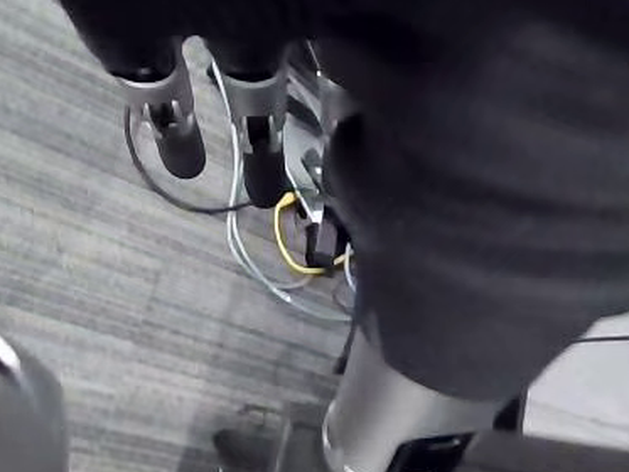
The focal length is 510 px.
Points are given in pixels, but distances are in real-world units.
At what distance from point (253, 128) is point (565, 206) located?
115mm

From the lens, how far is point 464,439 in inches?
3.84

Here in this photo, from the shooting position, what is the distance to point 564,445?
200 millimetres

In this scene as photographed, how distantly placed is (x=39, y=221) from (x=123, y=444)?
0.269 meters

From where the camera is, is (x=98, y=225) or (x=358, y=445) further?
(x=98, y=225)

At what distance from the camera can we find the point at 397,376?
85 mm

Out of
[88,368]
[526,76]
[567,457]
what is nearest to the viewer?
[526,76]

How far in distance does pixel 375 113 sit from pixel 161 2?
4.4 cm

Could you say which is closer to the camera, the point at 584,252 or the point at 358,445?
the point at 584,252

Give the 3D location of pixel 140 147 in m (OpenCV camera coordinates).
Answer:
(-0.215, -0.108, 0.643)

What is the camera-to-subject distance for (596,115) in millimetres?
54

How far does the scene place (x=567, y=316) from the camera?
7.2cm

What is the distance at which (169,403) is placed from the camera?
60.3 centimetres

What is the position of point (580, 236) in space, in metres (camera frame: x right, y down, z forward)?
(0.034, 0.000, 0.065)

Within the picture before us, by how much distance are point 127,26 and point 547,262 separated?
0.078m

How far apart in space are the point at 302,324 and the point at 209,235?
0.175 meters

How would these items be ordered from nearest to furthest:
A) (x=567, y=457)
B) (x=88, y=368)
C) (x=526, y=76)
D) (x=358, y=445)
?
1. (x=526, y=76)
2. (x=358, y=445)
3. (x=567, y=457)
4. (x=88, y=368)

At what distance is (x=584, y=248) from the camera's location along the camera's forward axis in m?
0.066

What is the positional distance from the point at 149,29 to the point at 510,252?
70 mm

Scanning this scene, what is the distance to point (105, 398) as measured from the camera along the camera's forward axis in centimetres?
57.2

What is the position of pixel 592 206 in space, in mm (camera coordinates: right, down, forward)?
(33, -3, 62)

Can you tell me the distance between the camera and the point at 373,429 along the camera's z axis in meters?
0.096

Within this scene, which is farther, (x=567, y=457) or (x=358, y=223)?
(x=567, y=457)
